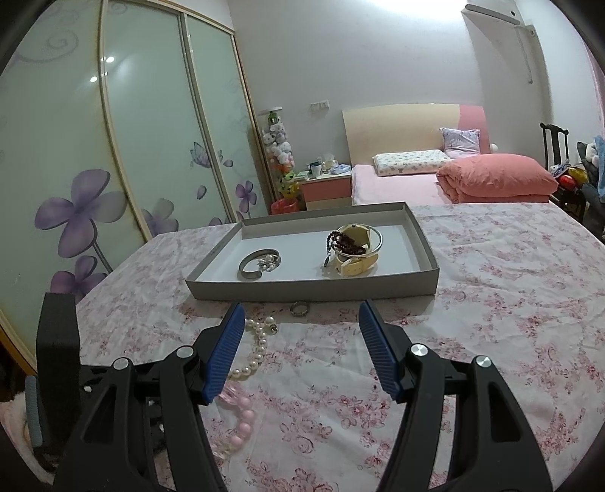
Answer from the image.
Query: Report the depth value at pixel (241, 384).
[1] 41.7 centimeters [2] 18.3 centimeters [3] 12.1 centimeters [4] 27.6 centimeters
Result: [2] 18.3 centimeters
Query: Work out how far pixel (183, 181) is from pixel (326, 210).
[1] 62.8 centimeters [2] 33.2 centimeters [3] 225.2 centimeters [4] 119.0 centimeters
Result: [4] 119.0 centimeters
Query: Who is nearer to the camera, pixel (326, 210) or pixel (225, 289)?
[1] pixel (225, 289) [2] pixel (326, 210)
Result: [1] pixel (225, 289)
